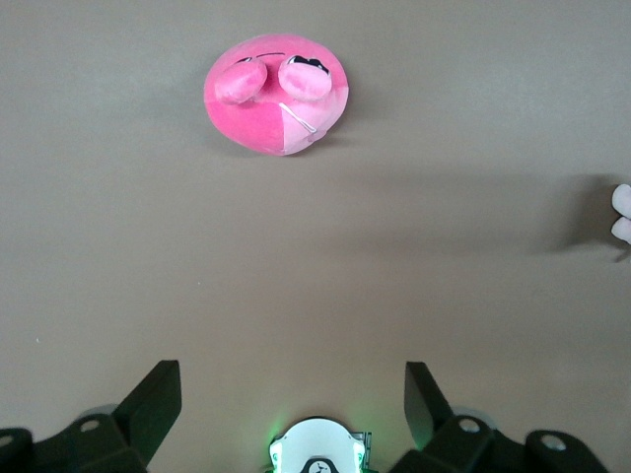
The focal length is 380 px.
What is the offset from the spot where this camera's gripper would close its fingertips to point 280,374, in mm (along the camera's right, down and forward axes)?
(-60, 191, 556)

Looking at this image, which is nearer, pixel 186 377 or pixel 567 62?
pixel 567 62

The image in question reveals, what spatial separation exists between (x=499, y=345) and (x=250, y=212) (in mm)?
519

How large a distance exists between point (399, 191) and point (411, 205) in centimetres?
3.1

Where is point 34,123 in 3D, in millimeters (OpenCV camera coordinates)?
(-433, -179, 577)

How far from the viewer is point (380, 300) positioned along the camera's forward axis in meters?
0.679

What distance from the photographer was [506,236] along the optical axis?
0.650 meters

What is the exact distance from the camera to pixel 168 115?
579 millimetres

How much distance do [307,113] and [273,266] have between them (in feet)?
0.948

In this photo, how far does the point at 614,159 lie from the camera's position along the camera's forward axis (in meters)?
0.617

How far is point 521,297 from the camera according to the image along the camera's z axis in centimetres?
68.5

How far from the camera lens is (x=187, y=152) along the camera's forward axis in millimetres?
596

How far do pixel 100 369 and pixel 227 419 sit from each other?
0.257 meters

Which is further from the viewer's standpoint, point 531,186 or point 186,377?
point 186,377

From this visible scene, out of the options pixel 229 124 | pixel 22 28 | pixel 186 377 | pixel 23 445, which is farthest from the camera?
pixel 186 377

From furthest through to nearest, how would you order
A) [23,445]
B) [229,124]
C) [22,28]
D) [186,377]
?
1. [186,377]
2. [22,28]
3. [229,124]
4. [23,445]

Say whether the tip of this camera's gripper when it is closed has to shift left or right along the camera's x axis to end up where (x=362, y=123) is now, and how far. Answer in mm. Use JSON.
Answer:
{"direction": "right", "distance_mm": 79}

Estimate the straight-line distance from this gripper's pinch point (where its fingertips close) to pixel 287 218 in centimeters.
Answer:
47.9

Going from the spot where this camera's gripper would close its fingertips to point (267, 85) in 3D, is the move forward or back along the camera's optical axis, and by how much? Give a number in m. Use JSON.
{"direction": "forward", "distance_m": 0.255}

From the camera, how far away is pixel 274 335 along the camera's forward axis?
2.278 ft

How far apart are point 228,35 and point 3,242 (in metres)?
0.502

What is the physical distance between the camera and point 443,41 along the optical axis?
0.559 m

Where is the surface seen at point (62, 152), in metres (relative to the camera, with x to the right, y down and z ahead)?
(-0.399, -0.138, 0.591)

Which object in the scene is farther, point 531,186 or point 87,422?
point 531,186

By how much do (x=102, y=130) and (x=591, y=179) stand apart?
2.584ft

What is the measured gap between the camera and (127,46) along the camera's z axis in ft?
1.804

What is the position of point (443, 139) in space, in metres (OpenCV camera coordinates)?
(0.197, -0.160, 0.600)
